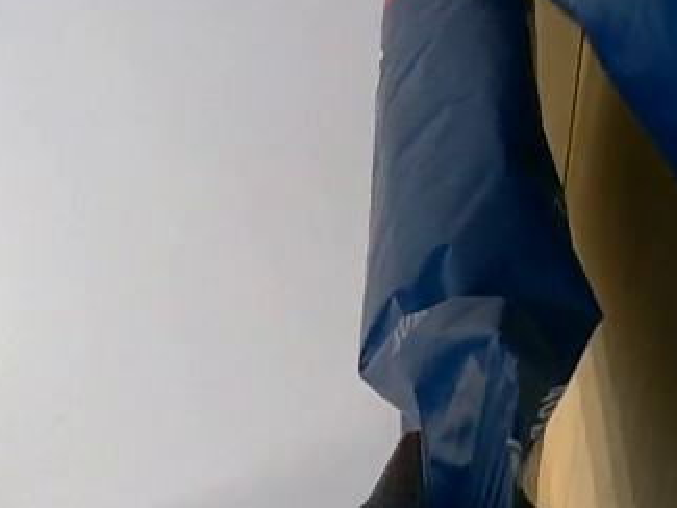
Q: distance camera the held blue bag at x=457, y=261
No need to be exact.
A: 4 inches.
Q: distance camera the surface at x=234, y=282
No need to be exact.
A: 21 inches.
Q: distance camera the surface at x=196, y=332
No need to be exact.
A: 22 inches.
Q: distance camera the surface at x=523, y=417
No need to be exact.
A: 4 inches.
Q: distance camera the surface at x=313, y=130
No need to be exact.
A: 18 inches.
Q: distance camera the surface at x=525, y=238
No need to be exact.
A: 4 inches.
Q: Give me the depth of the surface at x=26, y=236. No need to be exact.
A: 21 inches.
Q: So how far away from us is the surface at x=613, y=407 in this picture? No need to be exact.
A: 7 inches.
